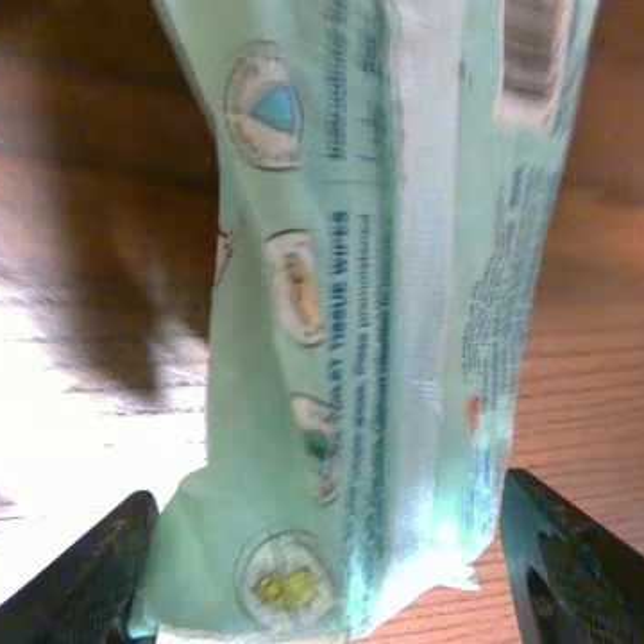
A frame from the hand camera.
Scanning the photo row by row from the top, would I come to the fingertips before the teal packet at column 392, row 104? No.
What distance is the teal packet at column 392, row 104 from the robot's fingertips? It's 6.8 cm.
